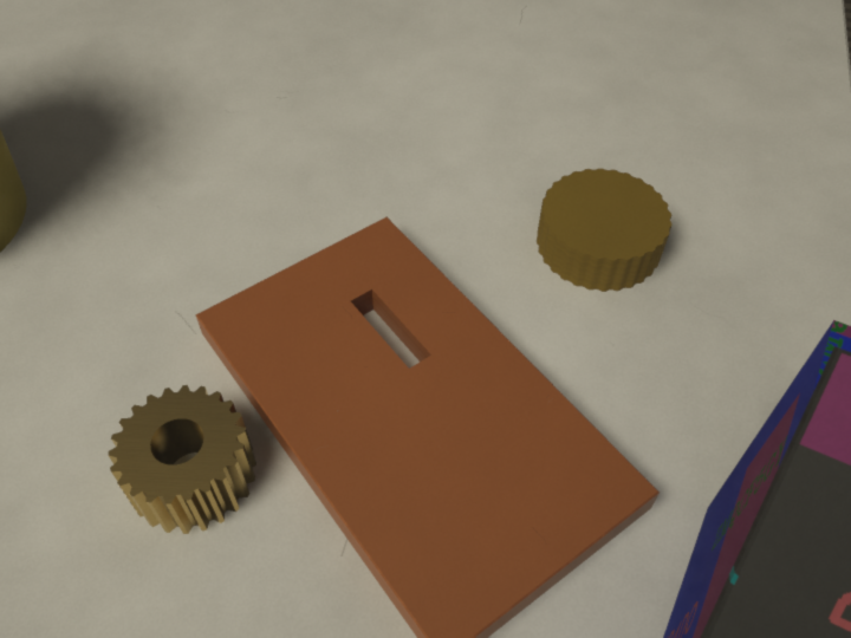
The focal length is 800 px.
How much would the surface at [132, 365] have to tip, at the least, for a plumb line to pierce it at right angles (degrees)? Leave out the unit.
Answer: 0
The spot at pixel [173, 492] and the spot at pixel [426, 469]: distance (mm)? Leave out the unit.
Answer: 71
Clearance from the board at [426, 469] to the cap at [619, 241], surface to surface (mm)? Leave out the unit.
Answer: 39
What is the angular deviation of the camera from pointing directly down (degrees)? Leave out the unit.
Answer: 38
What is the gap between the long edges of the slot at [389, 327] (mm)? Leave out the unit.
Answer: 9
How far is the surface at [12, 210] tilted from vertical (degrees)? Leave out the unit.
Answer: 5
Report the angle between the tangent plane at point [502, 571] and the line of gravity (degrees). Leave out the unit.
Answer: 90
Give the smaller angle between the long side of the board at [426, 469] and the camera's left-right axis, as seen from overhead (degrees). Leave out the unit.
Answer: 54
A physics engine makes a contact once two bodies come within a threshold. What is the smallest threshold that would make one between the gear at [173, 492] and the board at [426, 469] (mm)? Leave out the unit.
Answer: 8
